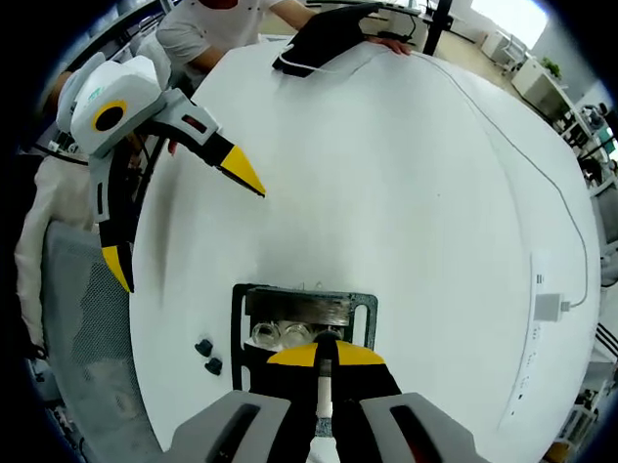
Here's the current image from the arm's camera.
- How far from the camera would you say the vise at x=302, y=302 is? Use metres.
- About 0.142 metres.
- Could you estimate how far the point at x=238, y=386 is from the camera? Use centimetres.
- About 16.1 centimetres.
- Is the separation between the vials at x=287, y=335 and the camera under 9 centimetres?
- No.
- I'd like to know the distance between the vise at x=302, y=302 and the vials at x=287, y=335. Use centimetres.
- About 2.7 centimetres.
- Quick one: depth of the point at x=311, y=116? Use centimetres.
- About 23.7 centimetres.
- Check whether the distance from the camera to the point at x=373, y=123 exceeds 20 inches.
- No.
